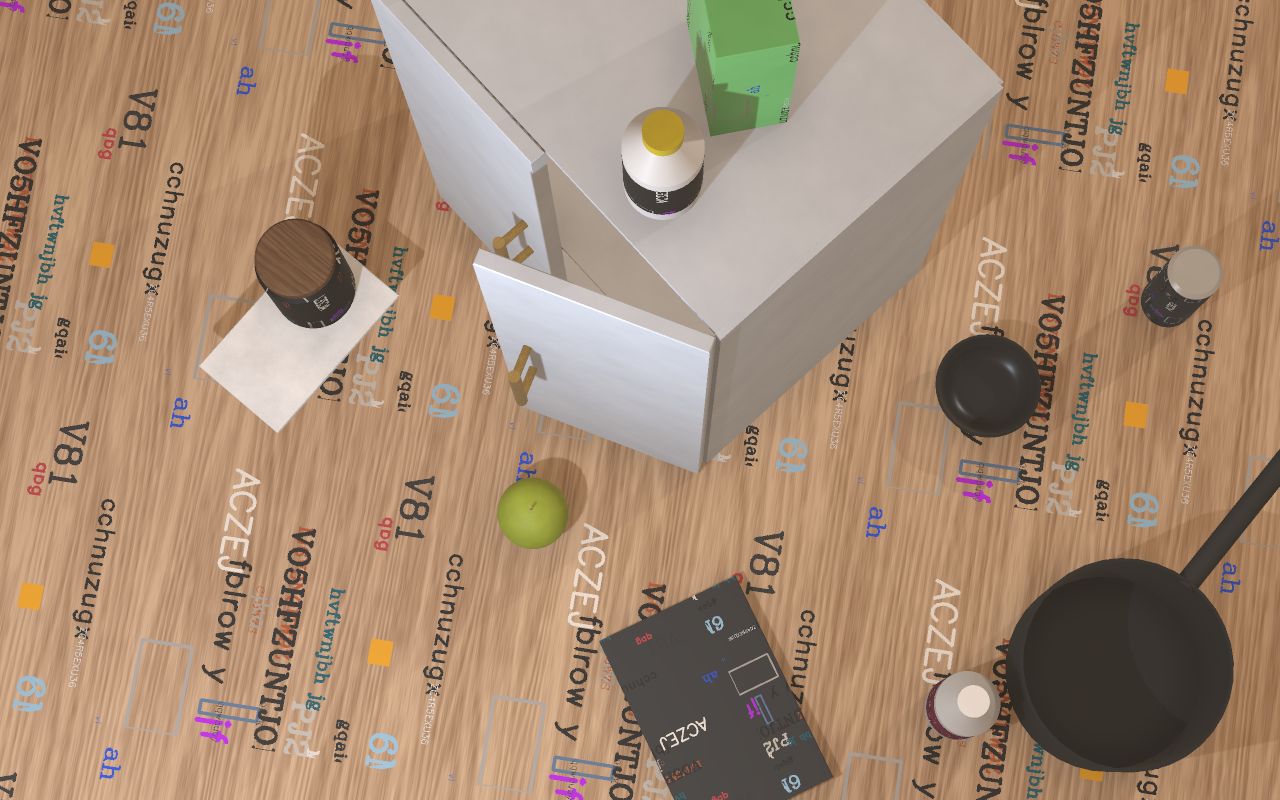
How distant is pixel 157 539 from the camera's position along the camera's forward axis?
2307 millimetres

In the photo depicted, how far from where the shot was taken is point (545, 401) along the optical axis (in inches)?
88.02

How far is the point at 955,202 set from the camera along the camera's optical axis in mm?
2362

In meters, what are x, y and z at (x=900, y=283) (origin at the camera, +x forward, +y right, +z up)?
(2.306, 0.260, 0.116)

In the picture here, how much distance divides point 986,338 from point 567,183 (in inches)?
19.75

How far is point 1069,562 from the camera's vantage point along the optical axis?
229.4 centimetres

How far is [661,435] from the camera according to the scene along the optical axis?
85.35 inches

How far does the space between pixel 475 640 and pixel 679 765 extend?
236 mm

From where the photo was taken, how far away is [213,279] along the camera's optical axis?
2355mm

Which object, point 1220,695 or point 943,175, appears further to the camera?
point 1220,695

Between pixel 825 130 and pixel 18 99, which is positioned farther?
pixel 18 99

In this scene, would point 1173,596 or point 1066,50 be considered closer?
point 1173,596

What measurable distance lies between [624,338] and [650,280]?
25.6cm

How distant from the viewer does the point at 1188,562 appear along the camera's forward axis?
2.293 meters

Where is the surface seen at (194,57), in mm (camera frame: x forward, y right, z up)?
(2398, -463, 356)

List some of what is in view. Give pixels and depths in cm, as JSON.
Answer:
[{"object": "bottle", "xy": [663, 162], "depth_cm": 163.7}]

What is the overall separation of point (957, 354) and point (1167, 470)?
0.240 metres

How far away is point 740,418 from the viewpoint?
87.42 inches
